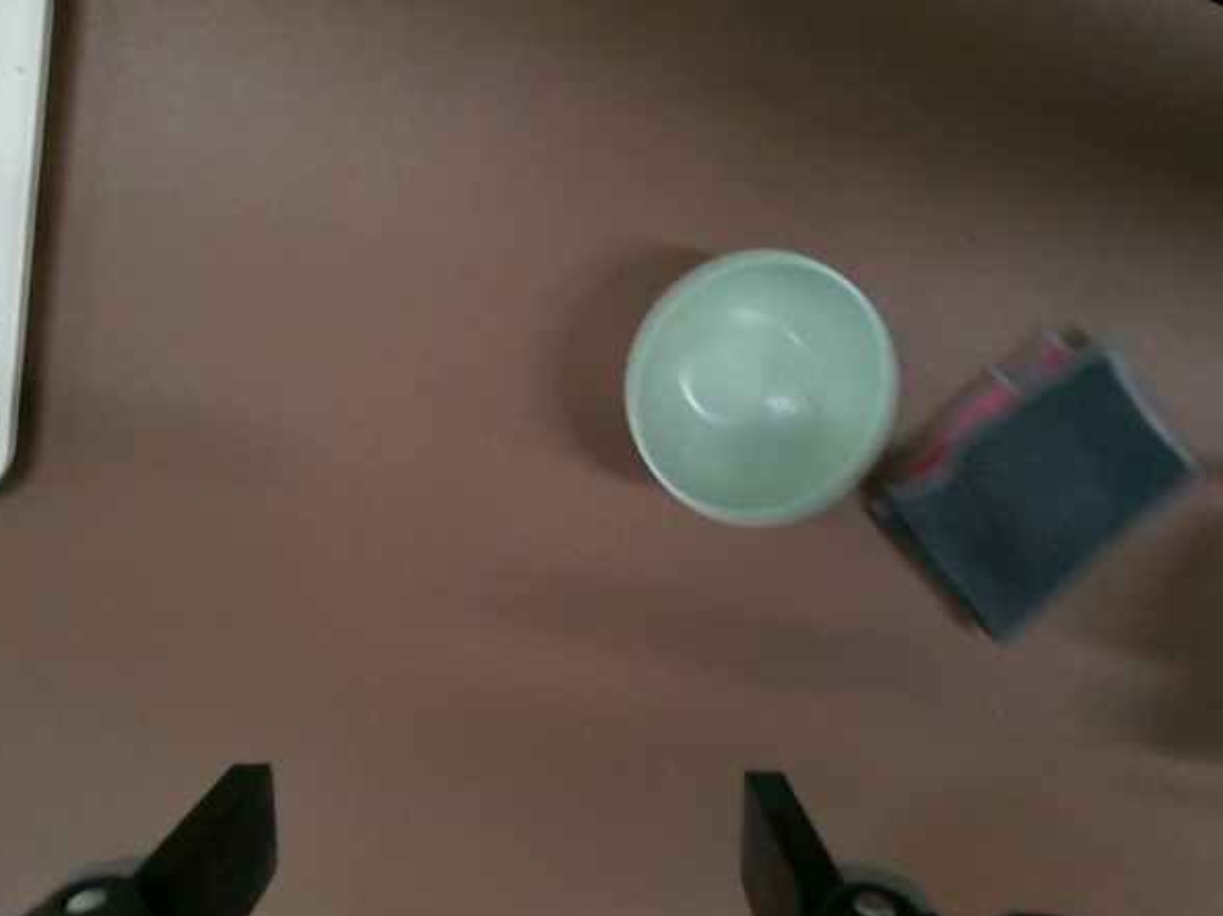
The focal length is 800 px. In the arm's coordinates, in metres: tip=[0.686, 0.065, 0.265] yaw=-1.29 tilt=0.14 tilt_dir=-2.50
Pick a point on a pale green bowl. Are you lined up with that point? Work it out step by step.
Pale green bowl: pixel (762, 388)
Spot straight below the gripper: (515, 488)
Error right in the image ≈ 0.125 m
Error up in the image ≈ 0.051 m
Image right, in the arm's axes = (cos(yaw), sin(yaw)) = (cos(-1.29), sin(-1.29)) = (0.277, -0.961)
Image up, in the arm's axes = (-sin(yaw), cos(yaw)) = (0.961, 0.277)
Move = error right · image right + error up · image up = 0.125 · (0.277, -0.961) + 0.051 · (0.961, 0.277) = (0.084, -0.106) m
Target = tip + move = (0.686, 0.065) + (0.084, -0.106) = (0.770, -0.041) m
Length of the move = √(0.084² + (-0.106)²) = 0.135 m
Lined up (within 0.02 m)? 0.135 ≥ 0.02, so no
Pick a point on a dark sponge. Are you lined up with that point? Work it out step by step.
Dark sponge: pixel (1034, 481)
Spot straight below the gripper: (515, 488)
Error right in the image ≈ 0.271 m
Error up in the image ≈ 0.001 m
Image right, in the arm's axes = (cos(yaw), sin(yaw)) = (cos(-1.29), sin(-1.29)) = (0.277, -0.961)
Image up, in the arm's axes = (-sin(yaw), cos(yaw)) = (0.961, 0.277)
Move = error right · image right + error up · image up = 0.271 · (0.277, -0.961) + 0.001 · (0.961, 0.277) = (0.076, -0.260) m
Target = tip + move = (0.686, 0.065) + (0.076, -0.260) = (0.762, -0.195) m
Length of the move = √(0.076² + (-0.260)²) = 0.271 m
Lined up (within 0.02 m)? 0.271 ≥ 0.02, so no
